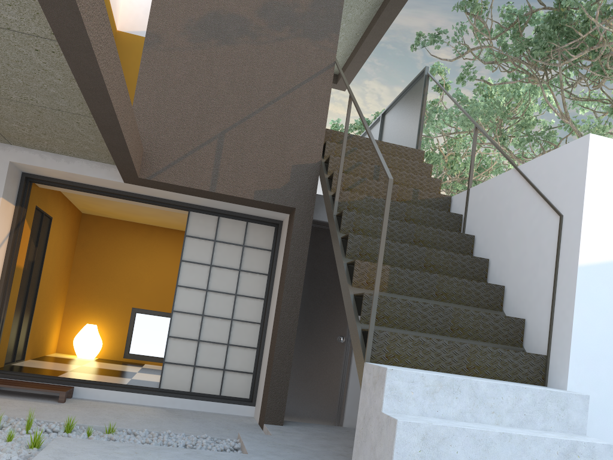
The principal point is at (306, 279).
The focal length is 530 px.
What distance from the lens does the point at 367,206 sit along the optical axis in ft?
14.1

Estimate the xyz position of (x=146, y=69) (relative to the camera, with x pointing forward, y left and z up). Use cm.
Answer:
(470, 142, 187)

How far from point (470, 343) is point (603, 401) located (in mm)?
786

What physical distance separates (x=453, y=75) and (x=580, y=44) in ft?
42.6

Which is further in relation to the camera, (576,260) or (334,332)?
(334,332)

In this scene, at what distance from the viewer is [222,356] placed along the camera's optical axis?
214 inches

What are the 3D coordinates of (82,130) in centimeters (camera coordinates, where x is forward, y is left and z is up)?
(403, 171, 114)

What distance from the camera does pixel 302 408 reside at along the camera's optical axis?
5.21m

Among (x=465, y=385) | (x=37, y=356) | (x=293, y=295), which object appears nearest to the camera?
(x=465, y=385)

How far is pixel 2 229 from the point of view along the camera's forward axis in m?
4.78

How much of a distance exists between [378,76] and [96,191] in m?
14.8

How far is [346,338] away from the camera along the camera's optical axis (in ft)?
17.6

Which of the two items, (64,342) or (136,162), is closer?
(136,162)

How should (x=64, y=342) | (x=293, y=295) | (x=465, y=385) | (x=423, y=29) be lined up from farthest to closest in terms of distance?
(x=423, y=29), (x=64, y=342), (x=293, y=295), (x=465, y=385)

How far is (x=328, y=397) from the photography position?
5.28 m

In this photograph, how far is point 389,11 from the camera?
21.9 ft

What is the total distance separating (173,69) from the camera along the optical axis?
475cm

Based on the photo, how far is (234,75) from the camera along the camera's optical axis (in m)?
4.87

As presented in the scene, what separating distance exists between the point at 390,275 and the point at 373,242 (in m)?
0.35

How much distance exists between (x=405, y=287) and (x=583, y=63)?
56.5 feet

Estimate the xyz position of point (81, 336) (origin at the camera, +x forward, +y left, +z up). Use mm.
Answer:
(7319, 3113, -788)

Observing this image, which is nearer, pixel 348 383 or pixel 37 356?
pixel 348 383

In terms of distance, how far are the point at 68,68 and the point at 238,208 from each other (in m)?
2.41
